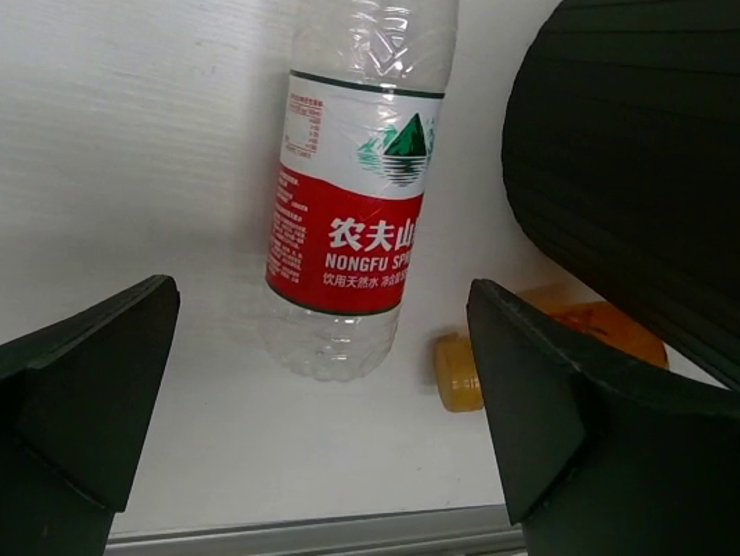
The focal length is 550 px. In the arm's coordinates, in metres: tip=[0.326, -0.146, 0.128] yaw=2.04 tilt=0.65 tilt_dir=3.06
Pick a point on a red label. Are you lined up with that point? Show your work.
Red label: at (341, 243)
Spot straight below the gripper: (236, 188)
Gap right in the picture ≈ 0.028 m
Gap up in the picture ≈ -0.009 m
Picture right, in the arm's axes = (cos(yaw), sin(yaw)) = (cos(2.04), sin(2.04)) = (-0.452, 0.892)
Picture up, in the arm's axes = (-sin(yaw), cos(yaw)) = (-0.892, -0.452)
Move = gap right · picture right + gap up · picture up = 0.028 · (-0.452, 0.892) + (-0.009) · (-0.892, -0.452) = (-0.005, 0.029) m
Goal = tip + move = (0.326, -0.146) + (-0.005, 0.029) = (0.321, -0.117) m
Distance to move = √((-0.005)² + 0.029²) = 0.029 m
Lined up (within 0.02 m)? 0.029 ≥ 0.02, so no
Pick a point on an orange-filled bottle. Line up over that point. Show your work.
Orange-filled bottle: at (603, 320)
Spot straight below the gripper: (236, 188)
Gap right in the picture ≈ 0.192 m
Gap up in the picture ≈ -0.084 m
Picture right, in the arm's axes = (cos(yaw), sin(yaw)) = (cos(2.04), sin(2.04)) = (-0.452, 0.892)
Picture up, in the arm's axes = (-sin(yaw), cos(yaw)) = (-0.892, -0.452)
Move = gap right · picture right + gap up · picture up = 0.192 · (-0.452, 0.892) + (-0.084) · (-0.892, -0.452) = (-0.012, 0.209) m
Goal = tip + move = (0.326, -0.146) + (-0.012, 0.209) = (0.314, 0.063) m
Distance to move = √((-0.012)² + 0.209²) = 0.209 m
Lined up to begin with (within 0.02 m)? 0.209 ≥ 0.02, so no
